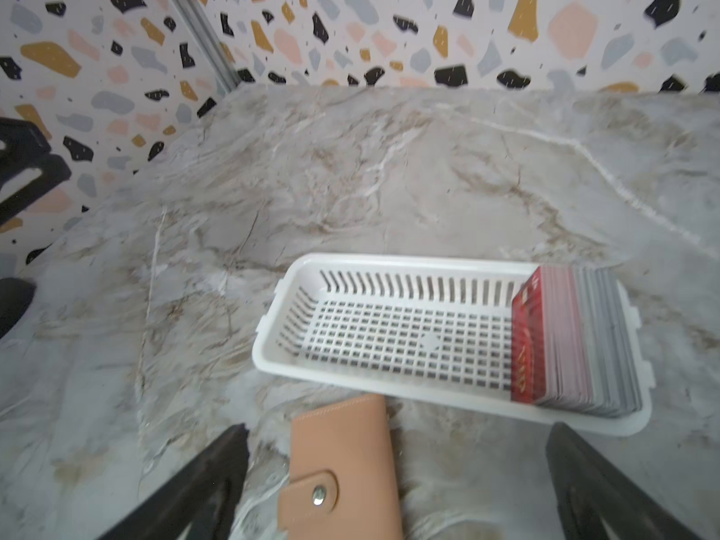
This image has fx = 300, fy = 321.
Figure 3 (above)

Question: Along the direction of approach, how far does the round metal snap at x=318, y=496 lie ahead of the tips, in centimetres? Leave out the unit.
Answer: 5.2

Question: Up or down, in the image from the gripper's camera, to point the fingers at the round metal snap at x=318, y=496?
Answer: down

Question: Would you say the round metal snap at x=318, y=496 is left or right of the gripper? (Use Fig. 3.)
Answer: left

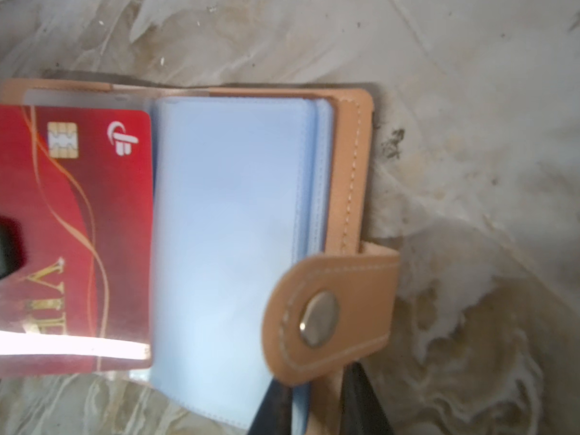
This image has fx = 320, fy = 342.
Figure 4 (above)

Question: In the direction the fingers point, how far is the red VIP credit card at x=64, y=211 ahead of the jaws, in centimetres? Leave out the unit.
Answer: 3.4

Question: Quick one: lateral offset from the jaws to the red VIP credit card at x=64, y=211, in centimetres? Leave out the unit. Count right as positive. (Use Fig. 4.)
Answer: -8.9

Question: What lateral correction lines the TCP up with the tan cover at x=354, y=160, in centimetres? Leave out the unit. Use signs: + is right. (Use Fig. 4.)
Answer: +0.9

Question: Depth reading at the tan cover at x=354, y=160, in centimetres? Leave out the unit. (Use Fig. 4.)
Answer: 9.3

